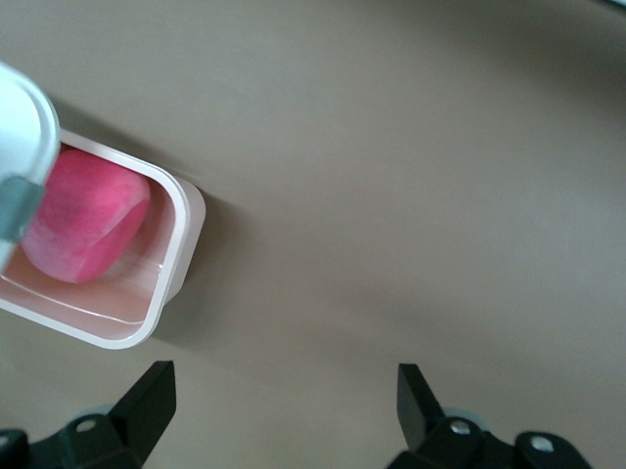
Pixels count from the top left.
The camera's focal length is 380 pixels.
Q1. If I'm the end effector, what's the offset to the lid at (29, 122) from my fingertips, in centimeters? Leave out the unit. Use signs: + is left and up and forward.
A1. [+27.9, +14.9, +24.1]

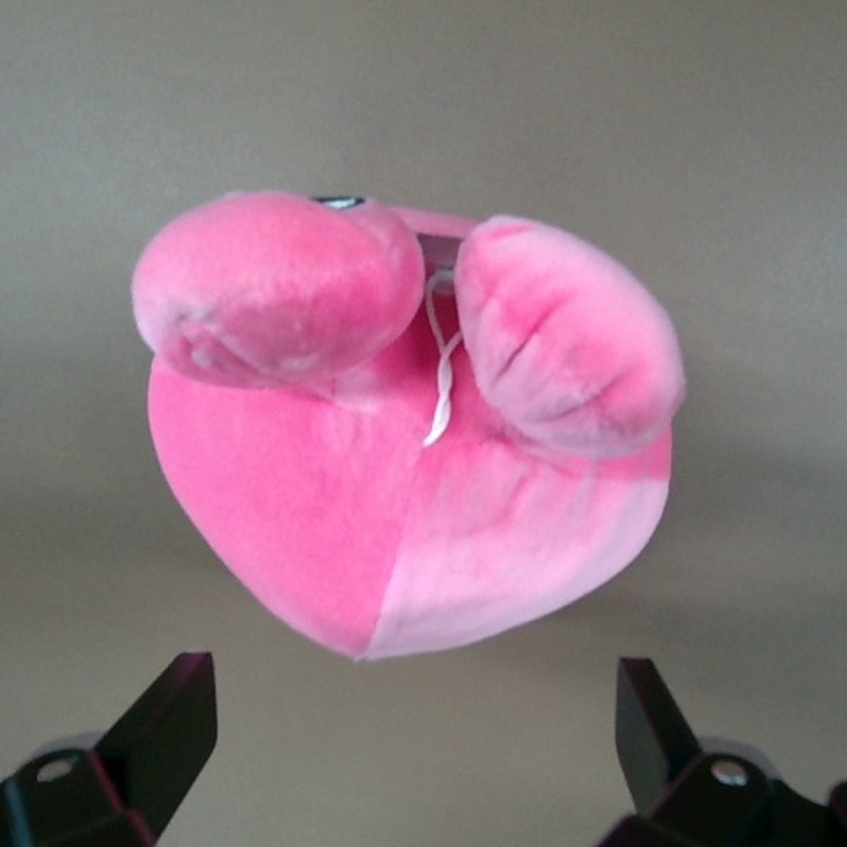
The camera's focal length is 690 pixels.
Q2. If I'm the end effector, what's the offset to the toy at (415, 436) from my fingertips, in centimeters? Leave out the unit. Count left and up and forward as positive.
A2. [+0.2, +5.7, +0.7]

